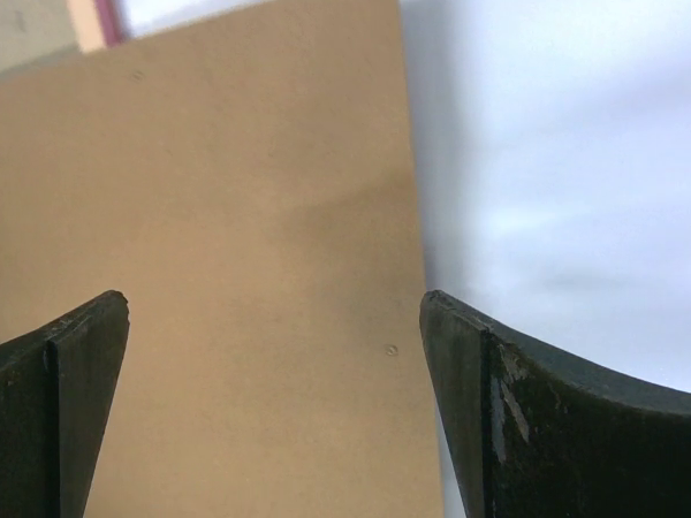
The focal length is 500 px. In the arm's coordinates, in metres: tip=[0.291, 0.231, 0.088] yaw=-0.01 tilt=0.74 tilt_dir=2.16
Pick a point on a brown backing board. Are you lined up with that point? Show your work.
Brown backing board: pixel (176, 169)
Going straight down, the gripper lands at: (337, 252)
Gap right in the picture: about -0.074 m
Gap up in the picture: about 0.027 m
Picture right, in the arm's axes = (cos(yaw), sin(yaw)) = (cos(-0.01), sin(-0.01)) = (1.000, -0.010)
Picture up, in the arm's axes = (-sin(yaw), cos(yaw)) = (0.010, 1.000)
Move = gap right * picture right + gap up * picture up = -0.074 * (1.000, -0.010) + 0.027 * (0.010, 1.000) = (-0.074, 0.028) m
Target = tip + move = (0.291, 0.231) + (-0.074, 0.028) = (0.217, 0.259) m
Distance to move = sqrt((-0.074)^2 + 0.028^2) = 0.079 m
Lined up (within 0.02 m)? 0.079 >= 0.02, so no
